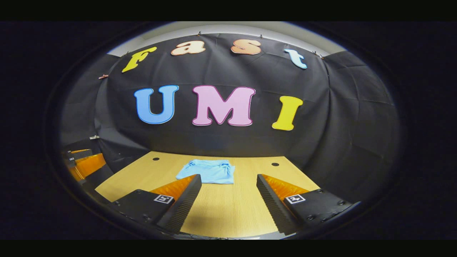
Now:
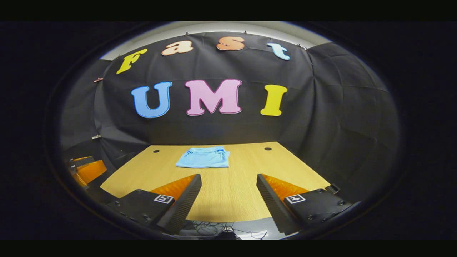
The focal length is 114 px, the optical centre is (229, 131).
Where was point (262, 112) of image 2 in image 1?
[273, 125]
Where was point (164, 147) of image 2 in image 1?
[165, 156]
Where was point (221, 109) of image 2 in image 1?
[230, 120]
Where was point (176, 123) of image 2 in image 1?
[180, 132]
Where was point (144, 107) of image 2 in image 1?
[146, 112]
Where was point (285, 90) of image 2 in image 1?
[301, 102]
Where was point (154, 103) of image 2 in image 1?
[157, 108]
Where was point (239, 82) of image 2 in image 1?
[253, 91]
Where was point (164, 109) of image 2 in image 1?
[167, 115]
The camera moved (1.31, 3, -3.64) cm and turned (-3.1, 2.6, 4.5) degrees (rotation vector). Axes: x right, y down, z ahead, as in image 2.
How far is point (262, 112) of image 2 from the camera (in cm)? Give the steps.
Match in image 1: (273, 125)
Lens distortion: small
With the camera's turn undone = (273, 125) rotated by (3.1, -2.6, -4.5) degrees = (267, 116)
Parallax in x = 267 - 262 = 5 px, too small to triangulate
Depth ~ 45.0 cm
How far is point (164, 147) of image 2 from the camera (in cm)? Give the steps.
Match in image 1: (165, 156)
Lens distortion: too large to triangulate
Depth ~ 45.0 cm
